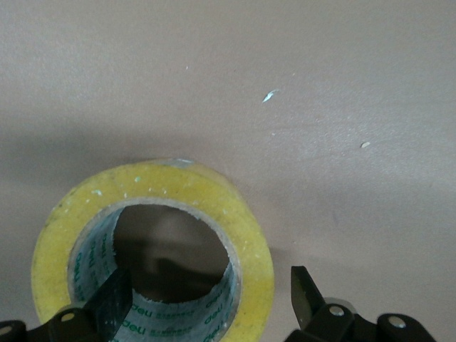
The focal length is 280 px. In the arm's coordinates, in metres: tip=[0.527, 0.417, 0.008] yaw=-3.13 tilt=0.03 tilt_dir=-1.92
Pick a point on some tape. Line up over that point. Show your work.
Tape: at (179, 187)
Going straight down, the gripper lands at: (212, 266)
Offset right in the picture ≈ -0.011 m
Offset up in the picture ≈ 0.057 m
Picture right, in the arm's axes = (cos(yaw), sin(yaw)) = (cos(-3.13), sin(-3.13)) = (-1.000, -0.012)
Picture up, in the arm's axes = (-sin(yaw), cos(yaw)) = (0.012, -1.000)
Move = offset right × picture right + offset up × picture up = -0.011 × (-1.000, -0.012) + 0.057 × (0.012, -1.000) = (0.012, -0.057) m
Goal = tip + move = (0.527, 0.417) + (0.012, -0.057) = (0.539, 0.360) m
Length of the move = √(0.012² + (-0.057)²) = 0.058 m
Already lined up (within 0.02 m)? 0.058 ≥ 0.02, so no
